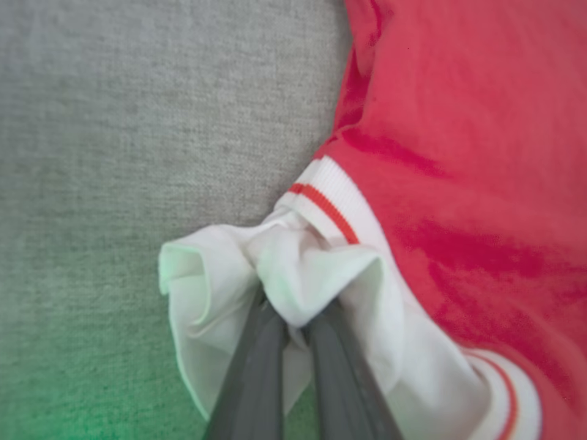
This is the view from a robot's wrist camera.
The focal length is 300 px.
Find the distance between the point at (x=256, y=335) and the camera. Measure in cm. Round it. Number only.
7

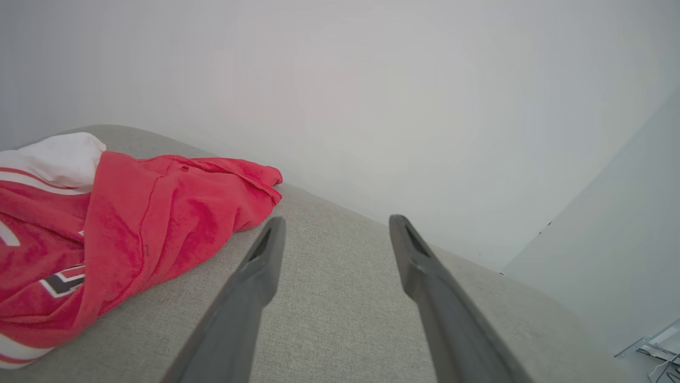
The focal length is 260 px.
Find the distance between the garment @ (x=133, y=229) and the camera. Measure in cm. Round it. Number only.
19

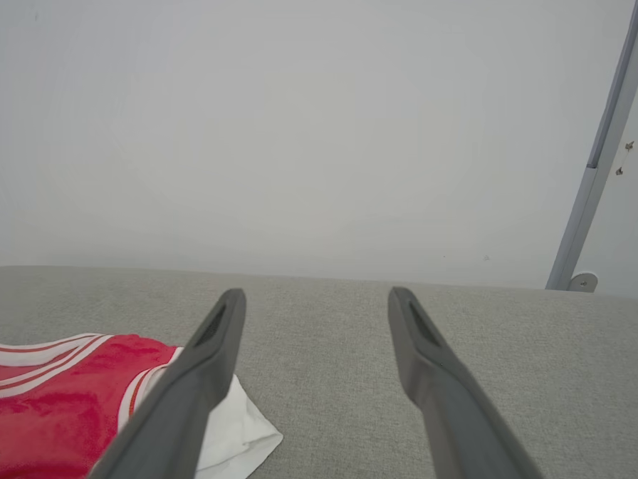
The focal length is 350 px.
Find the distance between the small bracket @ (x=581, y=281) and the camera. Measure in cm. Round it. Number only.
65

